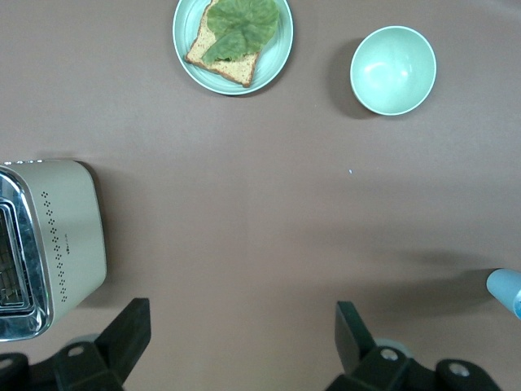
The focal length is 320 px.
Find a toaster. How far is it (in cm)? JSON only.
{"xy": [53, 264], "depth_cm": 45.1}
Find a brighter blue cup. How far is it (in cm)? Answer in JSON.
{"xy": [503, 283], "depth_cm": 55.8}
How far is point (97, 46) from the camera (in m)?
0.546
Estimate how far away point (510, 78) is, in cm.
54.0
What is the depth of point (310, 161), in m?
0.571
